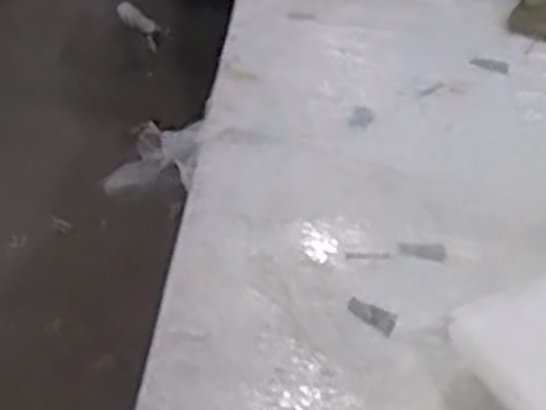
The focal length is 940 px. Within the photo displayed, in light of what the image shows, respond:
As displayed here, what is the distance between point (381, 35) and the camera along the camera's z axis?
1.233 m

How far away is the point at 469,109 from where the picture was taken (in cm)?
114.4

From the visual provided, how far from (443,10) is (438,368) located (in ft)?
1.885

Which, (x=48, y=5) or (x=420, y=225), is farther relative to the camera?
(x=48, y=5)

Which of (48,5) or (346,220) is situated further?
(48,5)

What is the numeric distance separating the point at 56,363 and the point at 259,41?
71.5cm

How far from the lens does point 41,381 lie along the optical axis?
1.595 m

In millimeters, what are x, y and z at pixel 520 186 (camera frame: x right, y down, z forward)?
(273, -22, 1051)

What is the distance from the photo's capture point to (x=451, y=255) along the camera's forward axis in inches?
39.42

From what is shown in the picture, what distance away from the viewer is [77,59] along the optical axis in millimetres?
2150

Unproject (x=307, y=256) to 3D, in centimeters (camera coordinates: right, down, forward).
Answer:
(3.5, 5.3, 98.2)

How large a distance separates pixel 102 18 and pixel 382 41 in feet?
3.894

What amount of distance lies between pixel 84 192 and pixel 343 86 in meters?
0.867

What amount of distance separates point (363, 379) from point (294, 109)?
1.257 feet

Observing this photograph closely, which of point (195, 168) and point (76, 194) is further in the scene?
point (76, 194)

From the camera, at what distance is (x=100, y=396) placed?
1.557m

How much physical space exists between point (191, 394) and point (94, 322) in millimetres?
824

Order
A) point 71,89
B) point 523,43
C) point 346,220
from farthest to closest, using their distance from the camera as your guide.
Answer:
point 71,89 > point 523,43 > point 346,220

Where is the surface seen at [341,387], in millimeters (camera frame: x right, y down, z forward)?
(64, 169, 892)

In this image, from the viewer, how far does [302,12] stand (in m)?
1.266

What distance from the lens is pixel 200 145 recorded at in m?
1.107

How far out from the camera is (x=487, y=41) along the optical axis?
1.231 meters

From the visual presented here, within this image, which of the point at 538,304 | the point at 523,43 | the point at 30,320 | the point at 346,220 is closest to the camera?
the point at 538,304
